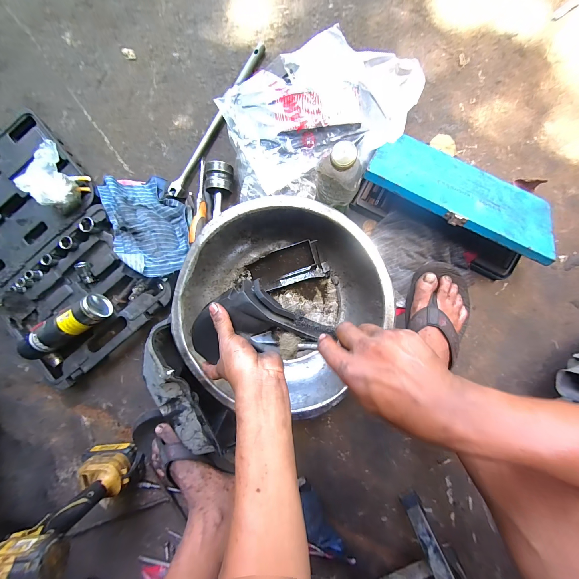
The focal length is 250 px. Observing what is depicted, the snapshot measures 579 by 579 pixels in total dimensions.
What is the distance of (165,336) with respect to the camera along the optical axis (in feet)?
1.453

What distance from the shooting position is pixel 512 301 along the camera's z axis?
492 millimetres

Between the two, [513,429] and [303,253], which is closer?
[513,429]

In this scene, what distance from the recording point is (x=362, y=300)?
0.459 meters

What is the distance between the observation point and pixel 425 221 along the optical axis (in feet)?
1.468

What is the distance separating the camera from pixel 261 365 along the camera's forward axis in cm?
28.1

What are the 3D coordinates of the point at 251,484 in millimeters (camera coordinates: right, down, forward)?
(-35, 180, 233)

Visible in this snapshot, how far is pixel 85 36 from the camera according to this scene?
0.549 m

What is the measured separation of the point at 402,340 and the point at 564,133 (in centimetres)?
60.2

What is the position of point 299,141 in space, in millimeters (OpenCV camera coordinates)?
(18, -257, 440)

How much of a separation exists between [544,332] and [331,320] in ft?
1.343

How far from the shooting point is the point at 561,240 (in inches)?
19.33

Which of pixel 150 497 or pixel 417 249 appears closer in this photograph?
pixel 417 249

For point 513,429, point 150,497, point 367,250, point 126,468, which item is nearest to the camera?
point 513,429

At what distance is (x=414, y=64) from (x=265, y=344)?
53.0 centimetres

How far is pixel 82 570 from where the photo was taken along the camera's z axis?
59.5cm

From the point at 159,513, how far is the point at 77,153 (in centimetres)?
82.4

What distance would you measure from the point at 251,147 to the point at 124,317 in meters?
0.405

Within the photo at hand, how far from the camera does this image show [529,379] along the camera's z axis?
1.611 ft

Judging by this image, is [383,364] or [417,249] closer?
[383,364]

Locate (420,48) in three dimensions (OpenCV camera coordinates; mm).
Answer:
(256, -471, 495)

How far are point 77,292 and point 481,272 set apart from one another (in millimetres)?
789

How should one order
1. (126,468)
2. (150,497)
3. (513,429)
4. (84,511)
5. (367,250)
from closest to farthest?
(513,429)
(367,250)
(84,511)
(126,468)
(150,497)
